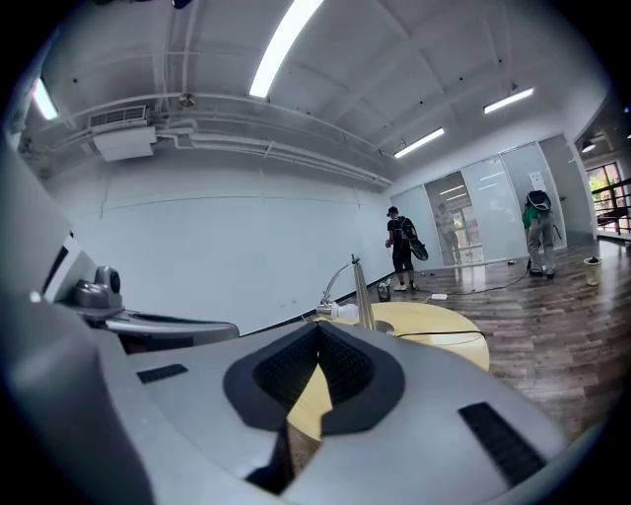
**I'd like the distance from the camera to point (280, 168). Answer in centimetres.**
277.3 centimetres

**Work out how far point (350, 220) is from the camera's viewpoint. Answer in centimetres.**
354.9 centimetres

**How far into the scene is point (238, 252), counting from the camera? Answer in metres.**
2.123 metres

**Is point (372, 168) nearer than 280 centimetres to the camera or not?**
no

